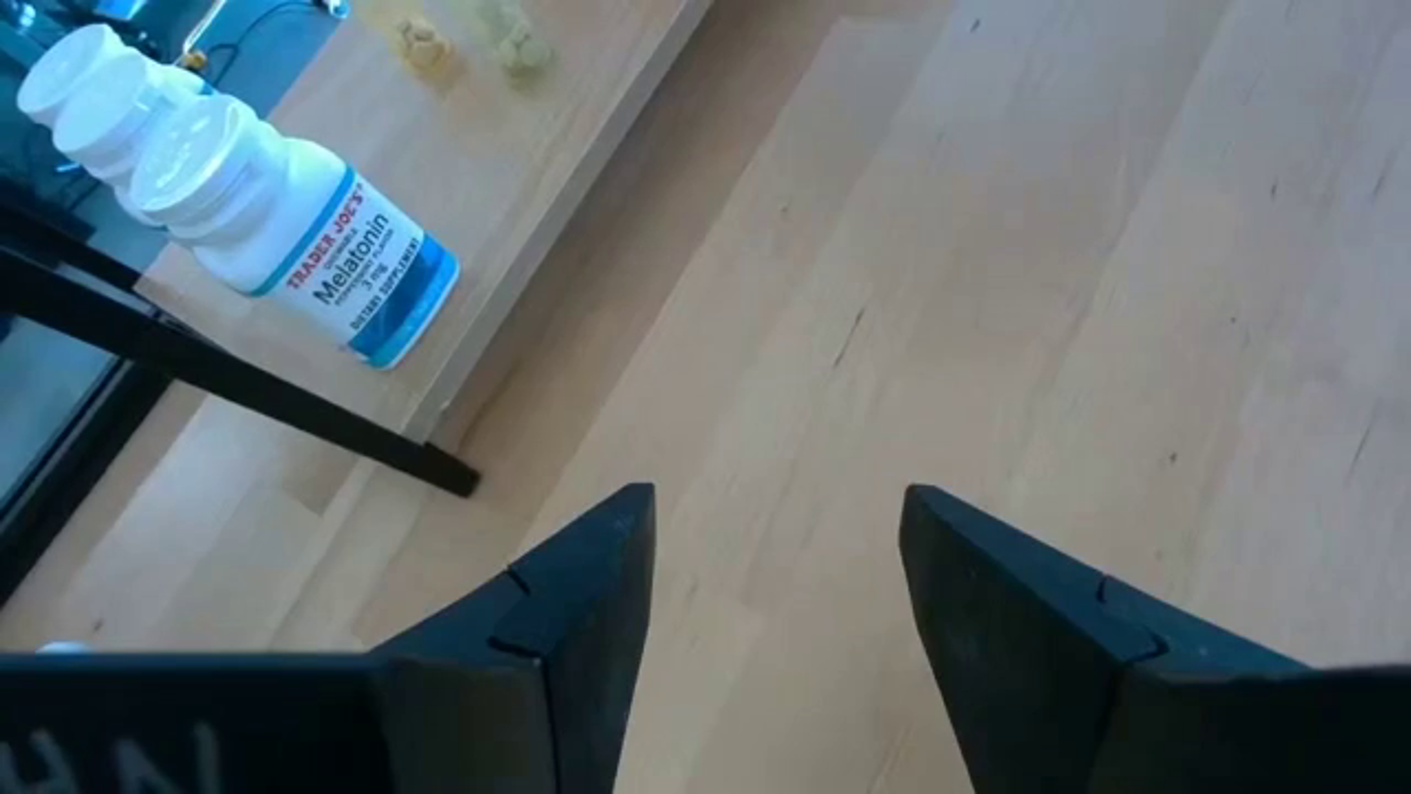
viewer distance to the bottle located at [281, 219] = 8 inches.
